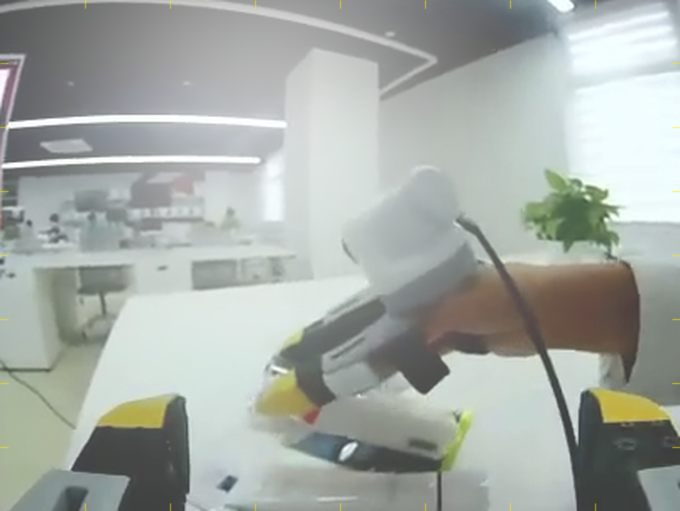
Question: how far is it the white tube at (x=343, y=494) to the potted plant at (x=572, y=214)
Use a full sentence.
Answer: The direct distance between the white tube at (x=343, y=494) and the potted plant at (x=572, y=214) works out to 114.3 centimeters.

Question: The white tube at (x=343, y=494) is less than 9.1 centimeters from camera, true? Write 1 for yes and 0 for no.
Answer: 0

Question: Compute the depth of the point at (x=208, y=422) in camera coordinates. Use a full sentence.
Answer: The point at (x=208, y=422) is at a depth of 34.5 centimeters.

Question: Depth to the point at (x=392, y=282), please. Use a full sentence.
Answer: Looking through the camera, the point at (x=392, y=282) is about 20.8 centimeters away.

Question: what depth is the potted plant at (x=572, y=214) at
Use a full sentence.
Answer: The distance between the lens and the potted plant at (x=572, y=214) is 100.3 centimeters.

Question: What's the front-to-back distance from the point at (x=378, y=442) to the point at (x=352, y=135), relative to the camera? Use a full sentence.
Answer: Relative to the point at (x=378, y=442), the point at (x=352, y=135) is further back by 280.9 centimeters.

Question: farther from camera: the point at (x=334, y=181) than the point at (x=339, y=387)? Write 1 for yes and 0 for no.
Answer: 1

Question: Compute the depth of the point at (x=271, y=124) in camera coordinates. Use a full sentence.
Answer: Relative to the camera, the point at (x=271, y=124) sits at a depth of 473.8 centimeters.

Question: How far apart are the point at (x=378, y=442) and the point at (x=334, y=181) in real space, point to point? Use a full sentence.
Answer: The estimated distance from the point at (x=334, y=181) to the point at (x=378, y=442) is 287.6 centimeters.

